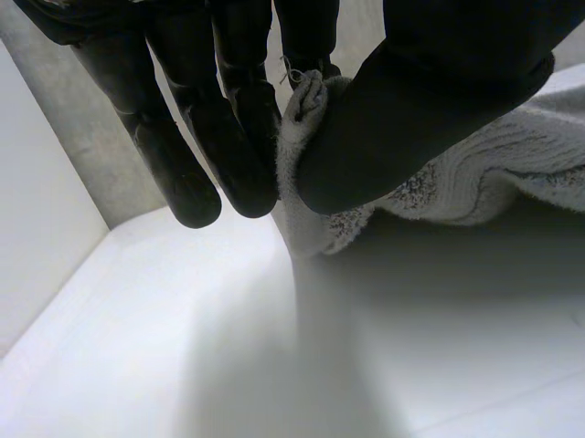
(1) What's the straight distance from the point at (80, 307) over to the point at (78, 240)? [cm] Number only.
Solution: 17.2
(2) In this photo, does the point at (151, 192) lie less than 140cm from the point the shot was taken from?
Solution: yes
(3) Compute the depth of the point at (191, 312) in camera coordinates. [cm] Number only.
Solution: 33.1
(4) What's the additional depth of the point at (5, 108) compared with the point at (80, 307)? [cm] Number only.
Solution: 8.5
(5) Along the viewing direction, how far away is the point at (37, 277)? [cm] Number only.
Solution: 42.0
